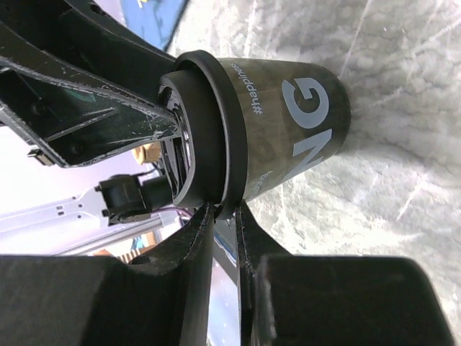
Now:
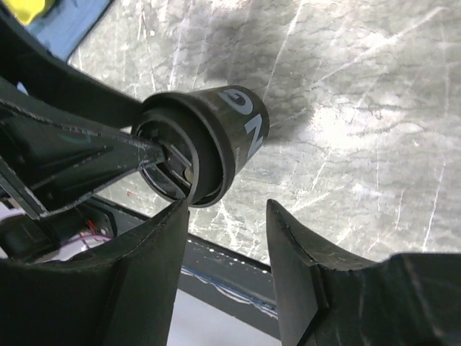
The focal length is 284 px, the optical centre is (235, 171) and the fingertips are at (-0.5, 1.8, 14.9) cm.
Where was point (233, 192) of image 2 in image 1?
[295, 197]
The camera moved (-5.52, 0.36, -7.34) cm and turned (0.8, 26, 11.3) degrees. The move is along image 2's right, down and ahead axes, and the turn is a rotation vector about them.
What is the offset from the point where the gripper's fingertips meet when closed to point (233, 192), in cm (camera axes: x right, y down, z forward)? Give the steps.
Same point in image 1: (295, 197)
Lens distortion: small
Corrected for the turn = (295, 197) rotated by (-0.8, -26, -11.3) degrees = (169, 202)
Shift in x = 169 - 233 = -64 px
Pixels from centre = 169 - 235 = -66 px
Depth = (focal length * move right - pixels from centre * move ahead) / shift = (284 * (-5.52) - (-66) * (-7.34)) / (-64) = (-1567.68 - 484.44) / (-64) = -2052.12 / (-64) = 32.1 cm
Right of the camera = (x - centre x) * depth / focal length = (233 - 235) * 32.1 / 284 = -0.2 cm
Down from the camera = (y - centre y) * depth / focal length = (192 - 171) * 32.1 / 284 = 2.4 cm
From the fingertips = (right, down, depth) - fingertips = (-0.2, 2.4, 32.1) - (-0.5, 1.8, 14.9) = (0.3, 0.6, 17.2) cm
If I closed now, would that point be between the fingertips? no
